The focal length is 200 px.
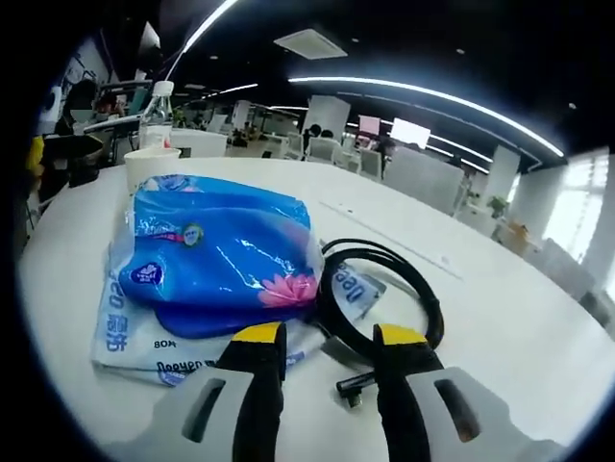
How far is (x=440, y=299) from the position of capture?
20.5cm

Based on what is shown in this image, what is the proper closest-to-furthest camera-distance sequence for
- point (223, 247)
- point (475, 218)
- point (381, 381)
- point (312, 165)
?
1. point (381, 381)
2. point (223, 247)
3. point (312, 165)
4. point (475, 218)

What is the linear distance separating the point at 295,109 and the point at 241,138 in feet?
5.077

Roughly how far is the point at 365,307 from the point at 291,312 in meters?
0.056

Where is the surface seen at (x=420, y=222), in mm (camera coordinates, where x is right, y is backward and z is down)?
(247, -496, -33)

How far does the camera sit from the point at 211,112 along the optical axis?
4033mm

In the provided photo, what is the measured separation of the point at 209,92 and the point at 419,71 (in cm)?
506.0

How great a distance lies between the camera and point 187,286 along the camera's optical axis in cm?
9.5

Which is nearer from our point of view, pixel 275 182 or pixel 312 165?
pixel 275 182

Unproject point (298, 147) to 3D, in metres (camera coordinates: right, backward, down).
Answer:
(-0.462, -3.116, -1.442)

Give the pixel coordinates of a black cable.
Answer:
(384,279)

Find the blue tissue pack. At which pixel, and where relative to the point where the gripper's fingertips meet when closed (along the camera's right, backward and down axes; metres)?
(216, 255), offset (-0.079, 0.015, -0.043)

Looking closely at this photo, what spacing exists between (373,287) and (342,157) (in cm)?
283.5

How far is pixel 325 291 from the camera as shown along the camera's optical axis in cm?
13.5

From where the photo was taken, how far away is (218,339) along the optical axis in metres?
0.097

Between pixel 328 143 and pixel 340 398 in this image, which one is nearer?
pixel 340 398

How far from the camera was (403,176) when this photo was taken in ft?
4.164

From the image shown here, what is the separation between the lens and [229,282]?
10.8cm

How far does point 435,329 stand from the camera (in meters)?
0.144
